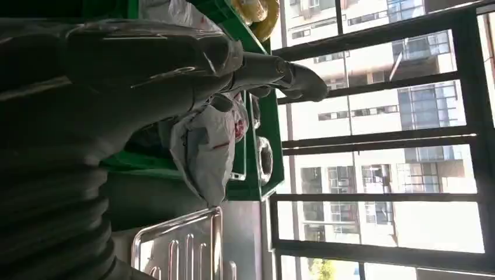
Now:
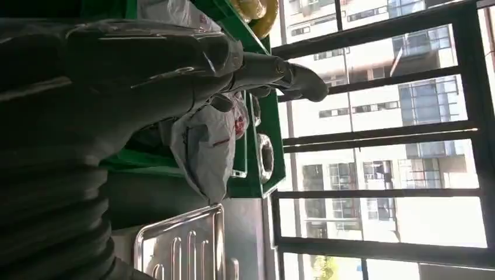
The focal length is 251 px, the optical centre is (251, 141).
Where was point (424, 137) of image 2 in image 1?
[422, 141]
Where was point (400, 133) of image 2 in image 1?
[399, 137]
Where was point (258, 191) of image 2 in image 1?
[257, 193]
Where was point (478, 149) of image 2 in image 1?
[476, 154]
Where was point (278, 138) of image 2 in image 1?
[278, 141]
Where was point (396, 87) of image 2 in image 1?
[395, 91]
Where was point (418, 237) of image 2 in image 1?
[416, 242]
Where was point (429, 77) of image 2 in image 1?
[428, 82]
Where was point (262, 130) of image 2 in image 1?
[262, 133]
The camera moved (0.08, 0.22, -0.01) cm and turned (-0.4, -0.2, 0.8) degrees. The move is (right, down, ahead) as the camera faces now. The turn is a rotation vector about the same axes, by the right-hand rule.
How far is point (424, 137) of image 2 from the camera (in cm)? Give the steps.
Same point in image 1: (422, 141)
Lens distortion: small
Corrected for the turn = (422, 141) rotated by (0.4, 0.2, -0.8) degrees = (423, 137)
Disparity in x = 423 - 424 = -1 px, too small to triangulate
Depth ≈ 206.0 cm
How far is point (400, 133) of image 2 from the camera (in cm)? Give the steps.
Same point in image 1: (399, 137)
Lens distortion: small
Corrected for the turn = (399, 137) rotated by (0.4, 0.2, -0.8) degrees = (400, 133)
Disparity in x = 400 - 400 = 0 px, too small to triangulate
Depth ≈ 214.5 cm
